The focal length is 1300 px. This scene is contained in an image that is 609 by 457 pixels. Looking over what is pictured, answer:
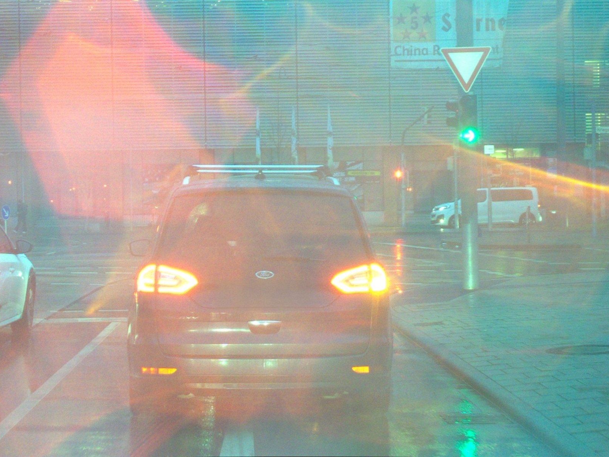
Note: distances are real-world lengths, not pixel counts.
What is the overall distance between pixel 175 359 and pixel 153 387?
22 centimetres

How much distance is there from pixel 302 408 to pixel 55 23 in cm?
7017

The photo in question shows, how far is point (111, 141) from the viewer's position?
249 ft

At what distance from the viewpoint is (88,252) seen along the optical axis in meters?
8.04

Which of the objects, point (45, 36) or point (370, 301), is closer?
point (370, 301)

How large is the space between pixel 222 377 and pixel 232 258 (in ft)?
2.48

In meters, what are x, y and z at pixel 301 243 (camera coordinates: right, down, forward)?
(-0.02, 0.09, 8.33)

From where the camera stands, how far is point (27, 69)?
7569 centimetres

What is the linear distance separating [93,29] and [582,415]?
69.3 m

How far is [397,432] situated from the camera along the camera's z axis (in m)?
8.32

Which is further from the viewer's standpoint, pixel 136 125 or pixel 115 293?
pixel 136 125

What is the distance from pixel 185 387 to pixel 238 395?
35 centimetres

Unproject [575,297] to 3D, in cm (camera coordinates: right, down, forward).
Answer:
(392, 99, 1892)

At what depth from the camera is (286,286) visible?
27.0 feet

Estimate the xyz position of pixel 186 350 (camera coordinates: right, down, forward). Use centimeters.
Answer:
(-75, 76, 823)

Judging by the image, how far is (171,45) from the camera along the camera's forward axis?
249ft

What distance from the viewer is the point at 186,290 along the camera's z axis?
828 centimetres

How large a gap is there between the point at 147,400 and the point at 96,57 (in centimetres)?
6930

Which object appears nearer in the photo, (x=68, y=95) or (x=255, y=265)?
(x=255, y=265)

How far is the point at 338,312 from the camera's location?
8.29m

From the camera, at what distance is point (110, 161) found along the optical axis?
78587 millimetres
